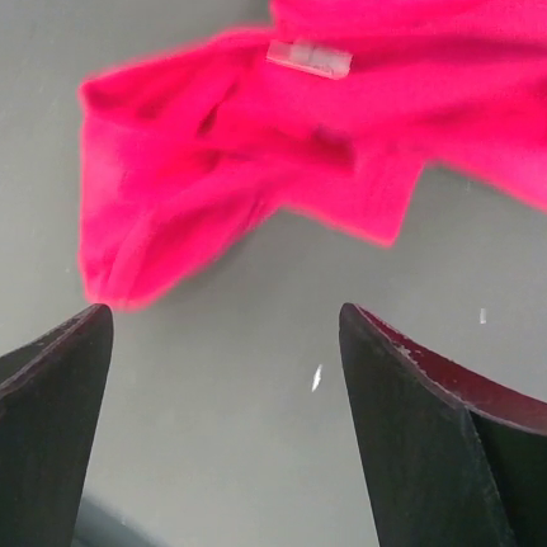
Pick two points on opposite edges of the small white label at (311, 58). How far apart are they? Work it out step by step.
Actual span ≈ 3.0 cm
Endpoints: (269, 48), (349, 68)
Span in pixels = √((349 − 269)² + (68 − 48)²) = 82 px
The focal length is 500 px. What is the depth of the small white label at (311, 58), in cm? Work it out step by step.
Distance = focal length × actual span / span in pixels = 500 × 3.0 / 82 = 18.3 cm
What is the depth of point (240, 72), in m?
0.195
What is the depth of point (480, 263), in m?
0.249
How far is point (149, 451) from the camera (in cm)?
25.3
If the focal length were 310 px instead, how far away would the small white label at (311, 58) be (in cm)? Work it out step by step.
Distance = focal length × actual span / span in pixels = 310 × 3.0 / 82 = 11.3 cm
